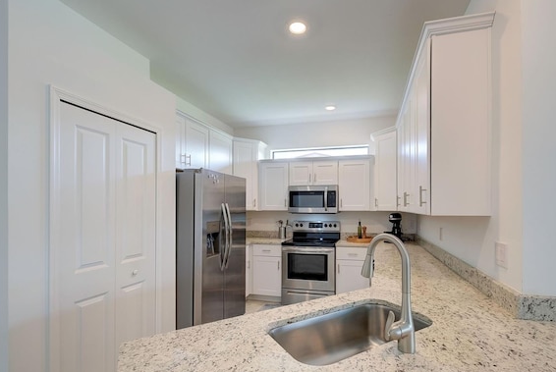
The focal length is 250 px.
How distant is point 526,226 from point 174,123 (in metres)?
2.47

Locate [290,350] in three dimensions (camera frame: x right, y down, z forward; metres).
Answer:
(0.05, 0.68, 1.01)

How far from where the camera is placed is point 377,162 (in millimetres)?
3503

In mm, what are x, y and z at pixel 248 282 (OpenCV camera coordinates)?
(-426, 1415, 3671)

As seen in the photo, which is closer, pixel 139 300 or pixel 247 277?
pixel 139 300

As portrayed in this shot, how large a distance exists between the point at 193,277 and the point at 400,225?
9.52ft

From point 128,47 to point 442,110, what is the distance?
2431mm

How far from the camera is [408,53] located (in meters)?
2.17

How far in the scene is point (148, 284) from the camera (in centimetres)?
197

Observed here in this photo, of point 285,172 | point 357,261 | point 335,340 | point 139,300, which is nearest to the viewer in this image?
point 335,340

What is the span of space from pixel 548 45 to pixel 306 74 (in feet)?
6.07

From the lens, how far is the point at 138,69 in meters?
2.31

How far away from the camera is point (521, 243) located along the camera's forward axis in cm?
101

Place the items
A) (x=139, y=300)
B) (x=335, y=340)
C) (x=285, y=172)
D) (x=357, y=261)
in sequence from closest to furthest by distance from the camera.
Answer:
(x=335, y=340)
(x=139, y=300)
(x=357, y=261)
(x=285, y=172)

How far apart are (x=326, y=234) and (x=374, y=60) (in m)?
2.53

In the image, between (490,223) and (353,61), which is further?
(353,61)

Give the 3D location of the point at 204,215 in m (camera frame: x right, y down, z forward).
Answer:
(-0.64, 0.27, 2.27)

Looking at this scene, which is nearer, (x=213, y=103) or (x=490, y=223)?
(x=490, y=223)

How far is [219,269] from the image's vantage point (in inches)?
96.4

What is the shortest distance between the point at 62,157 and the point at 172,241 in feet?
3.34

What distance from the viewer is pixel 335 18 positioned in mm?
1800

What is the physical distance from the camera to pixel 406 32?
192cm

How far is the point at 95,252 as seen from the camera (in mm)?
1592
